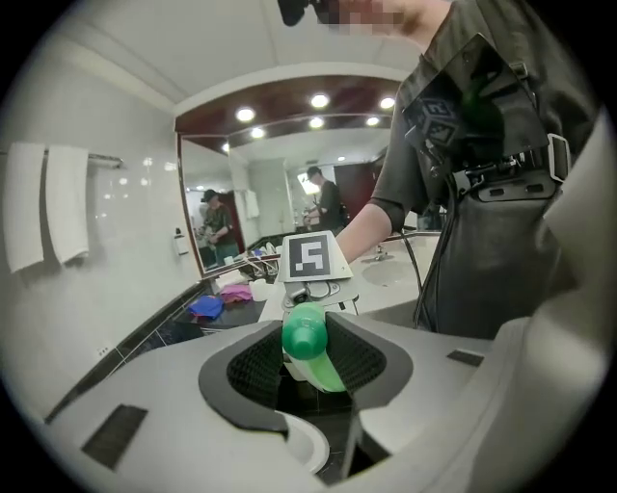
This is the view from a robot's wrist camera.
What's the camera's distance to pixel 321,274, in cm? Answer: Approximately 17.1 centimetres.
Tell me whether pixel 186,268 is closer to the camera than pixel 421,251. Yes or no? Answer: Yes.
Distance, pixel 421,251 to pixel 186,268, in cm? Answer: Approximately 172.8 centimetres.
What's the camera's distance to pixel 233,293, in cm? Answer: Approximately 77.1 centimetres.
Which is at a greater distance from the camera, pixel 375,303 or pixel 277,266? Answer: Pixel 277,266.
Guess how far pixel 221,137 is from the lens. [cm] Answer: Approximately 91.5 centimetres.
